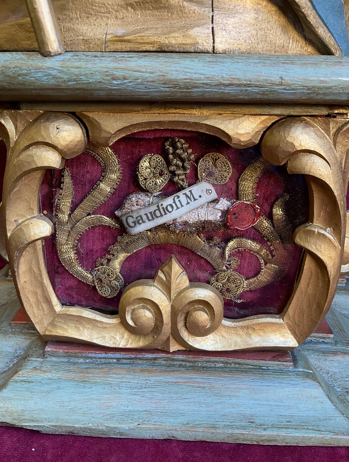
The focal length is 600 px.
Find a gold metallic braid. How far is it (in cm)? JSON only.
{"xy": [253, 247], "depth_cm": 32.7}
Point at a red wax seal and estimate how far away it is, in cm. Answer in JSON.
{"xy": [242, 215], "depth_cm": 31.6}
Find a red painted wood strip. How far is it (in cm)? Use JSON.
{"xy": [159, 352], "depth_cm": 33.5}
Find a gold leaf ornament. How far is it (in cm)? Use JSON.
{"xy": [173, 301], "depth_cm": 32.2}
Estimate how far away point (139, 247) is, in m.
0.329
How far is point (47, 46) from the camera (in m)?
0.269
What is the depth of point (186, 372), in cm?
32.5
